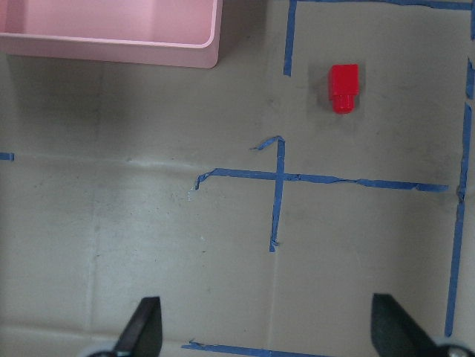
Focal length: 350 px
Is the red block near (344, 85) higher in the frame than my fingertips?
yes
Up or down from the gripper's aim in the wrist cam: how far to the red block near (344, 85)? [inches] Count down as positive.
-5.6
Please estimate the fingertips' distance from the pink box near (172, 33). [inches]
16.1
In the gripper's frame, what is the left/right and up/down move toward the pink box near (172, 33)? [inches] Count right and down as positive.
-4.0, -8.6
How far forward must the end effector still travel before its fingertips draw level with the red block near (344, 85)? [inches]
11.2
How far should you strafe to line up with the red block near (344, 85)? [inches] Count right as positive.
+4.6
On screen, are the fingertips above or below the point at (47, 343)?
above
